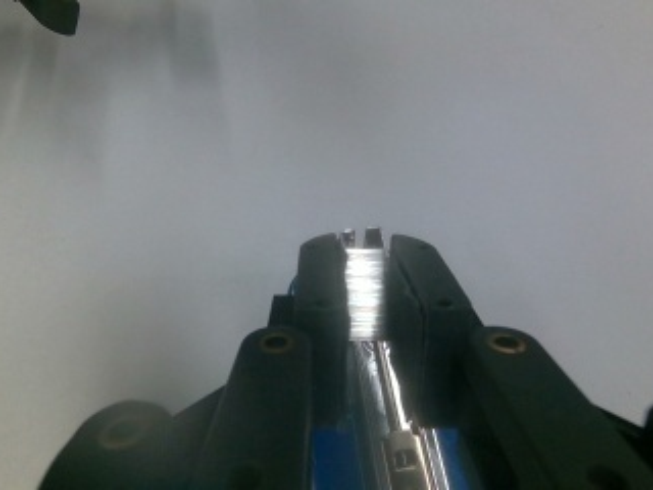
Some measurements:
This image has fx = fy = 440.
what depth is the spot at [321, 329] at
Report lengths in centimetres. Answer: Roughly 7.8 cm.
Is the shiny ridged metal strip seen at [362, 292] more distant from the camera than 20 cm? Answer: No.
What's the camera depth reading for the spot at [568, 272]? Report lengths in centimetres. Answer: Roughly 18.6 cm.
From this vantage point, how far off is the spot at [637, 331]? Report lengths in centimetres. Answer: Roughly 17.2 cm.
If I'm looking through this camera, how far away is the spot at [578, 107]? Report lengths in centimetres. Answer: Roughly 23.7 cm.
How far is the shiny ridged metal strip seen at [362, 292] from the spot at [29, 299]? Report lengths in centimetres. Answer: Roughly 16.1 cm.
